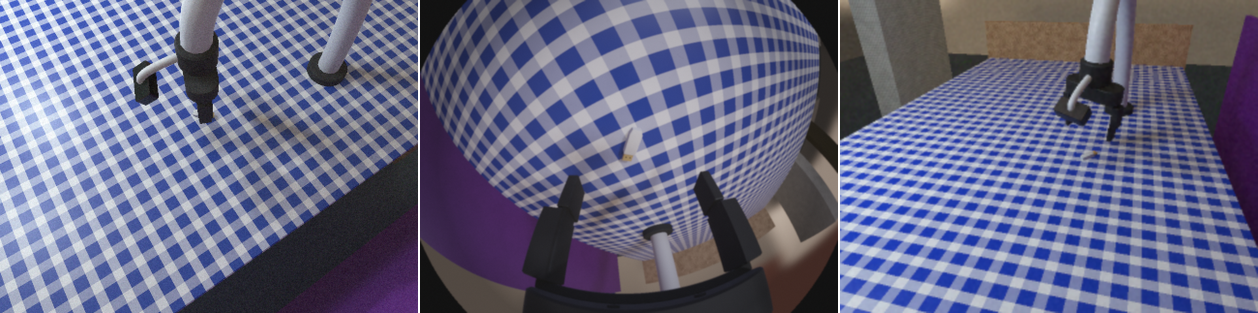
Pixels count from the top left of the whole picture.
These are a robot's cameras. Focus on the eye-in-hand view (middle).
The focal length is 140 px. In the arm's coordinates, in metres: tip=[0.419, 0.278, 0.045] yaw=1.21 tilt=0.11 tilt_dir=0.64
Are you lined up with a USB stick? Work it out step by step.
USB stick: pixel (631, 143)
Where the gripper would land: (631, 143)
Offset right in the picture ≈ 0.000 m
Offset up in the picture ≈ 0.000 m
Picture right, in the arm's axes = (cos(yaw), sin(yaw)) = (cos(1.21), sin(1.21)) = (0.353, 0.936)
Picture up, in the arm's axes = (-sin(yaw), cos(yaw)) = (-0.936, 0.353)
Move = offset right × picture right + offset up × picture up = 0.000 × (0.353, 0.936) + 0.000 × (-0.936, 0.353) = (0.000, 0.000) m
New position = tip + move = (0.419, 0.278) + (0.000, 0.000) = (0.419, 0.278) m
Distance to move = √(0.000² + 0.000²) = 0.000 m
Lined up (within 0.02 m)? 0.000 < 0.02, so yes
